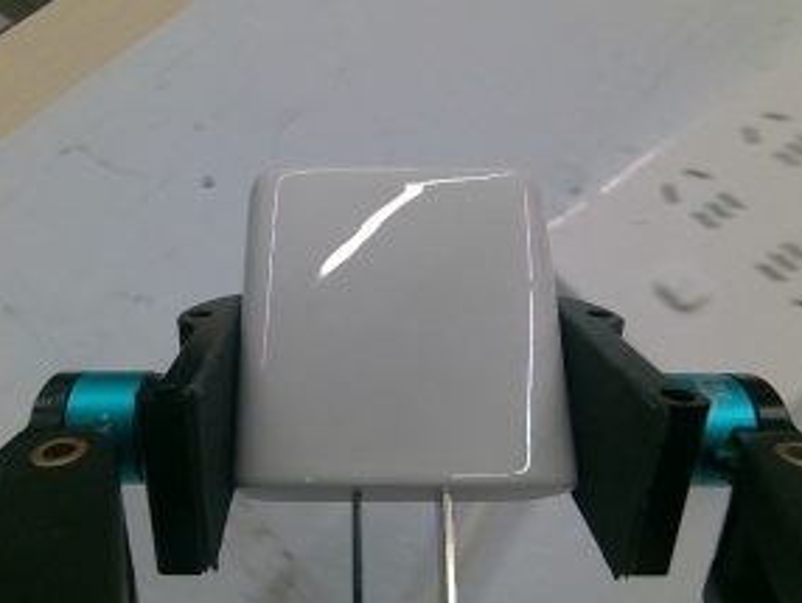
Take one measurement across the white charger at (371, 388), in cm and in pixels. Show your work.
Physical size ≈ 4.9 cm
Edge pixels: (242, 388), (562, 388)
Size in the image = 562 - 242 = 320 px
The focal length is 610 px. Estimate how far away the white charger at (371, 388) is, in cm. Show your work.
Depth = focal length * physical size / size in the image = 610 * 4.9 / 320 = 9.3 cm
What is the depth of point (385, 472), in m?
0.09
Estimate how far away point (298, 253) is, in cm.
10.0
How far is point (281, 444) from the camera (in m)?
0.09
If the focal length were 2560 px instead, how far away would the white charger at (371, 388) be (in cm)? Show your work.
Depth = focal length * physical size / size in the image = 2560 * 4.9 / 320 = 39.2 cm
